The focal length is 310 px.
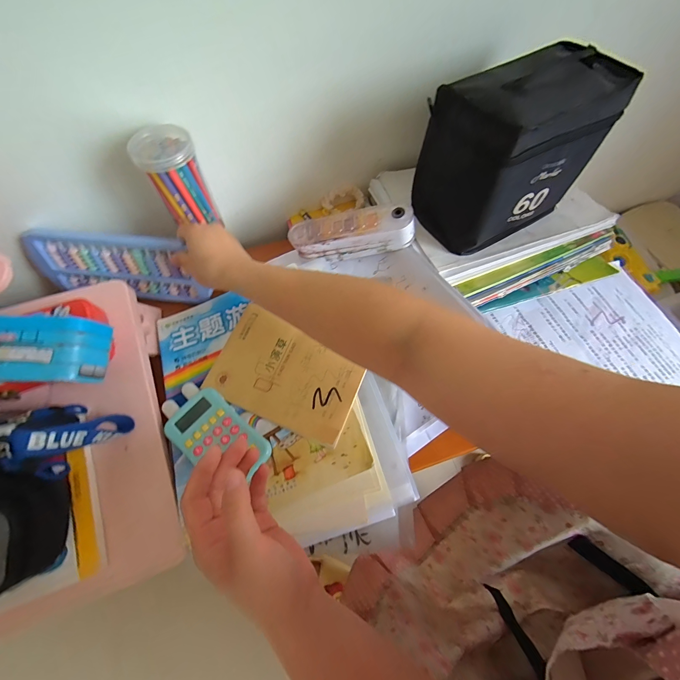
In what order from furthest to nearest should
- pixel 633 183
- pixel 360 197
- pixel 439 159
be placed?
pixel 633 183 → pixel 360 197 → pixel 439 159

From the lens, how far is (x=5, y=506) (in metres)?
0.26

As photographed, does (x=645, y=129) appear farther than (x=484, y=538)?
Yes

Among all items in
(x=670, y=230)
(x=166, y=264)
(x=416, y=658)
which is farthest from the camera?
(x=670, y=230)

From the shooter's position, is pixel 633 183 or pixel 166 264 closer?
pixel 166 264

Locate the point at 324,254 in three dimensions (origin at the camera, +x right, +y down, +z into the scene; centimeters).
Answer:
(-2.2, -12.3, 44.9)

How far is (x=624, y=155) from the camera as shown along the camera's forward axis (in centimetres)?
108.1

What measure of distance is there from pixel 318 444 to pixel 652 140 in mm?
1388

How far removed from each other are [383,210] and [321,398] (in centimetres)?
25.6

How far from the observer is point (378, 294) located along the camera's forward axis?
0.25 m

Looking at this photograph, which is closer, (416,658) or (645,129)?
(416,658)

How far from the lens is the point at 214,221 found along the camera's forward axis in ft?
1.40

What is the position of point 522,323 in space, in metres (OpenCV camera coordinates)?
(0.250, -0.022, 0.427)

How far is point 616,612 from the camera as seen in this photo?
23.5cm

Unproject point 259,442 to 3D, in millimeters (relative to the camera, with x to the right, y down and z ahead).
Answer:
(-89, 113, 341)

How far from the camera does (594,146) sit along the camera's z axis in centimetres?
36.7

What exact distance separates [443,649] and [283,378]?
1.033 feet

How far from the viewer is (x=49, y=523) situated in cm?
29.4

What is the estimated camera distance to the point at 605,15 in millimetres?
798

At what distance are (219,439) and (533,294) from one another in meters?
0.45

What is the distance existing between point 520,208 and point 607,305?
20.0 centimetres

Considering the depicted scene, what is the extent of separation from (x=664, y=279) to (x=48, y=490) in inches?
49.17

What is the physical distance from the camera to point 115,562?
12.44 inches
